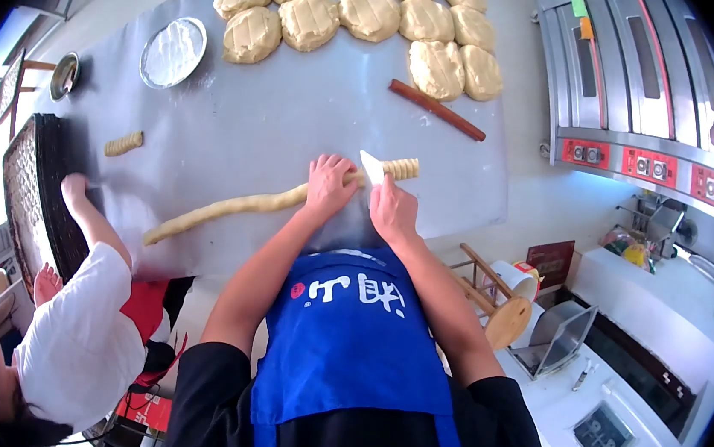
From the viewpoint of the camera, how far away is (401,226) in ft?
1.573

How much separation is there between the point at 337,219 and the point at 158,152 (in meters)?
0.522

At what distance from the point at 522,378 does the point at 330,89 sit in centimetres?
143.9

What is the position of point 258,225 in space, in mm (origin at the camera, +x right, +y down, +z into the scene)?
(-229, 4, 584)

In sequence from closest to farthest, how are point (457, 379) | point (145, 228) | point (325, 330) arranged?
1. point (325, 330)
2. point (457, 379)
3. point (145, 228)

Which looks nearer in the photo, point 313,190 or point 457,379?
point 457,379

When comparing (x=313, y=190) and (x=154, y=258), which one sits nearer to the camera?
(x=313, y=190)

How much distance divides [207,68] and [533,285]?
205.4cm

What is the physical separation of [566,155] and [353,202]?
57.78 inches

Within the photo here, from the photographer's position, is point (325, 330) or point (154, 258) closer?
point (325, 330)

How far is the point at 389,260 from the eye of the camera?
1.821 feet

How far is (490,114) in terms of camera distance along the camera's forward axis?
60.6 centimetres

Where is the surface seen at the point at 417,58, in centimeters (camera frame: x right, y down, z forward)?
(14.3, -38.8, 52.2)

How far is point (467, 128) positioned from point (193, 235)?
2.363 ft

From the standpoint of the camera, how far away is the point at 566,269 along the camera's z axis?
1.857 meters

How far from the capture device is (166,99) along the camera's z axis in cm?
47.8

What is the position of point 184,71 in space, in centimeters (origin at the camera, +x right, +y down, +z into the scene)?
(-39.6, -35.8, 43.9)

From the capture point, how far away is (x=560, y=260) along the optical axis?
1.748 m

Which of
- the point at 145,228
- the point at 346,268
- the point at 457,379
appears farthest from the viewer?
the point at 145,228

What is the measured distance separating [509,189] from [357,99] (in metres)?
1.619

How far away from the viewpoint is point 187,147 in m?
0.527

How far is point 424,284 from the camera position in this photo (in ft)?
1.503

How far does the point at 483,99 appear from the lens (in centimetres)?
57.5
